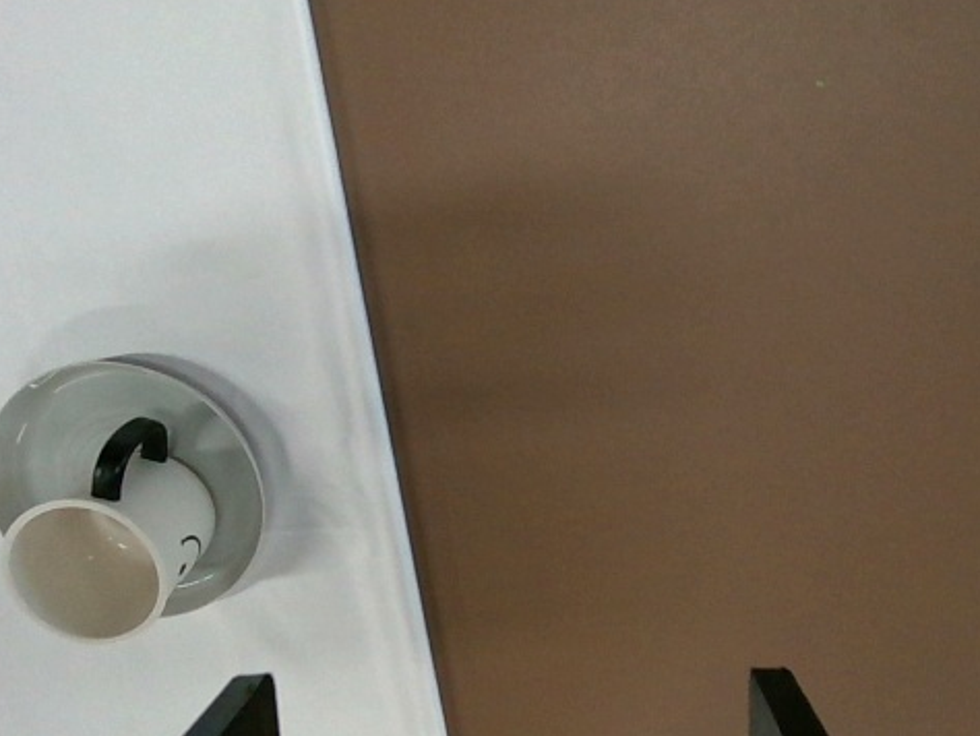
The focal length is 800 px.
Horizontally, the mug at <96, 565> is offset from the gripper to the left.
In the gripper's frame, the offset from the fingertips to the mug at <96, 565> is 27.8 cm left, 8.4 cm down and 32.3 cm forward.
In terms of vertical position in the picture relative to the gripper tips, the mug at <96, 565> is further up.
